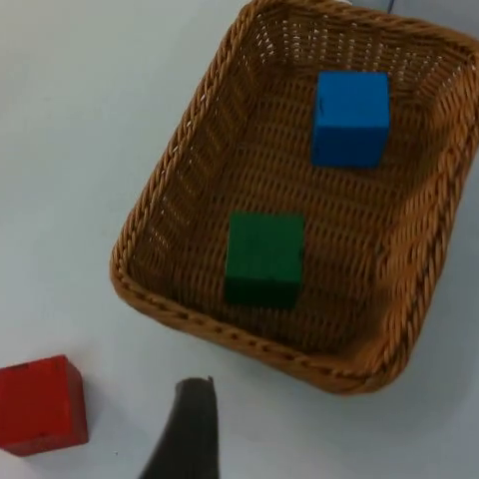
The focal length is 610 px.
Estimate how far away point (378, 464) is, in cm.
39.1
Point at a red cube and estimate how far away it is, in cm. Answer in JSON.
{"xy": [39, 404], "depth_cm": 38.4}
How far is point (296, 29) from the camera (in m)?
0.499
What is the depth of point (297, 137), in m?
0.494
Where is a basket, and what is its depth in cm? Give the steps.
Position in the image: (167, 199)
Opposite edges: (179, 123), (450, 235)
Size in the image = √((450 − 179)² + (235 − 123)²) = 293 px
True size ≈ 19.8 cm
Depth = focal length × true size / size in the image = 610 × 19.8 / 293 = 41.2 cm
